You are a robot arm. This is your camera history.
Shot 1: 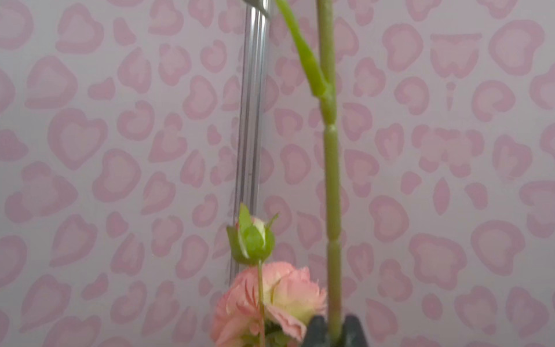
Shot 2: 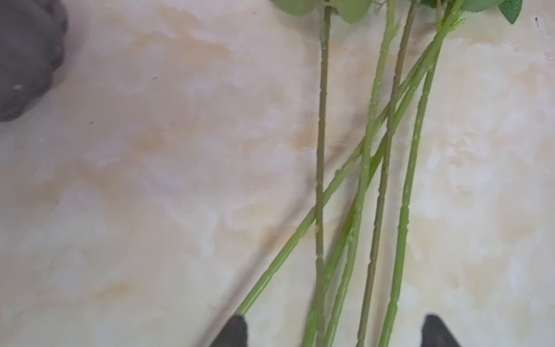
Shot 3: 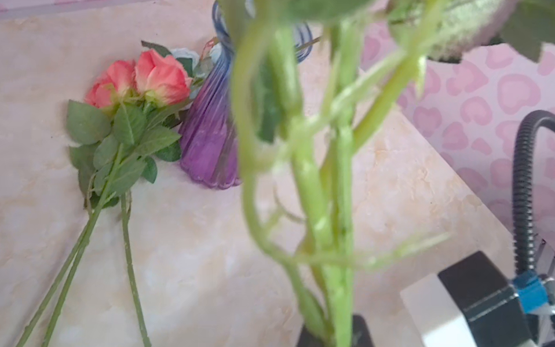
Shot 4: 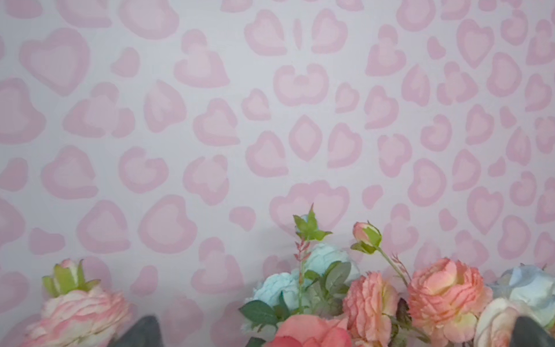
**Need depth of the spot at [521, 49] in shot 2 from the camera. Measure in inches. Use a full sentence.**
In camera coordinates, the spot at [521, 49] in shot 2 has a depth of 10.3 inches.

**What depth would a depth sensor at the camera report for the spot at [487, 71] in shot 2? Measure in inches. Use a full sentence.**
In camera coordinates, the spot at [487, 71] in shot 2 has a depth of 10.1 inches.

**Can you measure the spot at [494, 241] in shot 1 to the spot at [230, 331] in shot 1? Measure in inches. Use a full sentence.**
The 3D distance between the spot at [494, 241] in shot 1 and the spot at [230, 331] in shot 1 comes to 17.3 inches.

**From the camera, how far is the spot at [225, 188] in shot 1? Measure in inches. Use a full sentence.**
Along the camera's viewing axis, the spot at [225, 188] in shot 1 is 30.5 inches out.

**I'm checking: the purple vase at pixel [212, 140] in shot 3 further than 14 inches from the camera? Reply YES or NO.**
YES

